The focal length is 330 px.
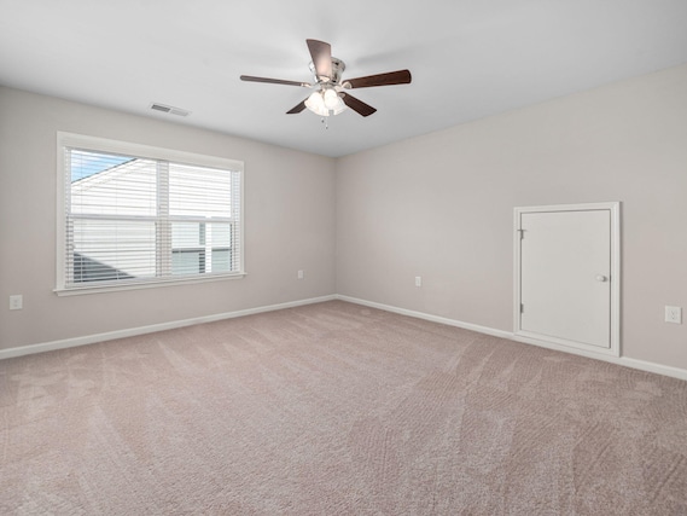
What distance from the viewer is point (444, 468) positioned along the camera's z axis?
1.65 meters

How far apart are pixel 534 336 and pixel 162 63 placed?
4.28 m

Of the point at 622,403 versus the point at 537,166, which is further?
the point at 537,166

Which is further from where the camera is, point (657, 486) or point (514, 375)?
point (514, 375)

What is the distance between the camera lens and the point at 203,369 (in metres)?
2.85

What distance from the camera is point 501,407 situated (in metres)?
2.25

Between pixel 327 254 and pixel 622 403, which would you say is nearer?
pixel 622 403

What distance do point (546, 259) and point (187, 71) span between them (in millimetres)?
3778

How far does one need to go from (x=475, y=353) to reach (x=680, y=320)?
1586 millimetres

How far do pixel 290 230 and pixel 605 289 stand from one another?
3928mm

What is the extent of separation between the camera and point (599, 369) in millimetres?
2893

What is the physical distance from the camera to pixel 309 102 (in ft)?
8.50

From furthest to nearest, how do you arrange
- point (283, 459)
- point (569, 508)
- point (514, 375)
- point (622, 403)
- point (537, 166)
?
point (537, 166)
point (514, 375)
point (622, 403)
point (283, 459)
point (569, 508)

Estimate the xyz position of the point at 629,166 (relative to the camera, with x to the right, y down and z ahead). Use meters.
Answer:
(2.48, -0.80, 2.93)

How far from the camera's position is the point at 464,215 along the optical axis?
4.10 metres

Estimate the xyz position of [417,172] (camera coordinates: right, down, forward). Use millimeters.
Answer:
(1007, -1176, 4584)

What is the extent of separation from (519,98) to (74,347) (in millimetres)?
5100

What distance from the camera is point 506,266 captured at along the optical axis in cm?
374

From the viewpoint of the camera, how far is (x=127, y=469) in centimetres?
161

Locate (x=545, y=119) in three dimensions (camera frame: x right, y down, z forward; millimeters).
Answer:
(2034, -1403, 3398)

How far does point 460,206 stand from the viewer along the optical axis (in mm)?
4130

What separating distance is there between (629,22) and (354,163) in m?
3.70

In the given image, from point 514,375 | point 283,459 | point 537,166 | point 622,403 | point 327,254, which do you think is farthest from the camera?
point 327,254
